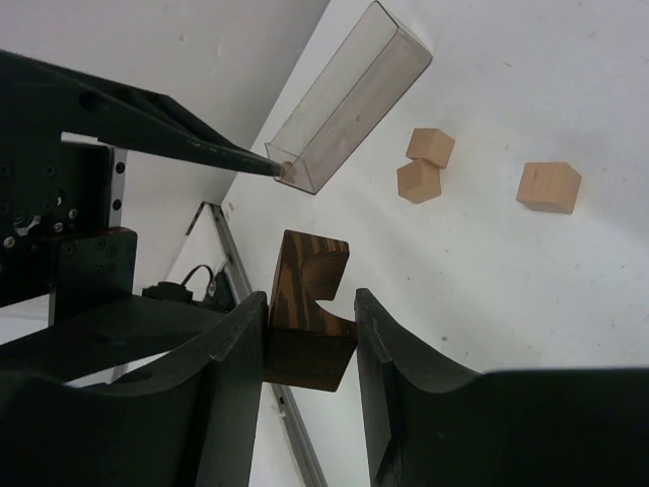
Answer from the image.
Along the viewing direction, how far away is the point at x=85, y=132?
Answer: approx. 5.9 inches
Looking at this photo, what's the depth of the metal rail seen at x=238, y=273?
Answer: approx. 26.1 inches
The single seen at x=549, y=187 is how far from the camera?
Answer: approx. 10.9 inches
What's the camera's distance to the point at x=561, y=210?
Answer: approx. 11.3 inches
